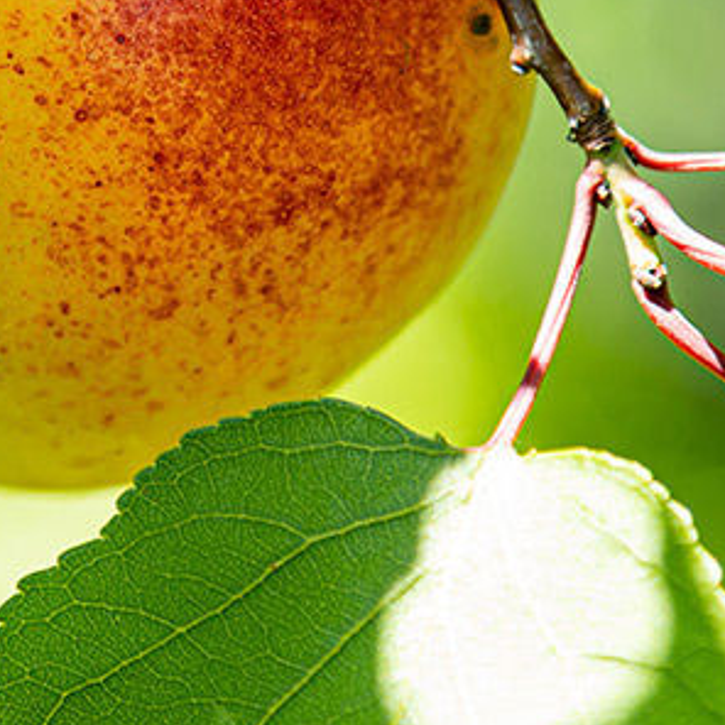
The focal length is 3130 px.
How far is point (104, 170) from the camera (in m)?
0.151
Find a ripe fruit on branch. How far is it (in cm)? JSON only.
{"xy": [33, 20], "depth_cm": 15.1}
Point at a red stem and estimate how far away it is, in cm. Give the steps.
Position in the image: (554, 307)
Edge pixels: (508, 444), (598, 167)
Size in the image = sqrt((598 - 508)**2 + (444 - 167)**2) = 291 px
Real size ~ 1.4 cm
Depth = focal length * real size / size in the image = 3130 * 1.4 / 291 = 15.1 cm
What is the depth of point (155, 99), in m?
0.150
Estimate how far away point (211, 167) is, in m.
0.151
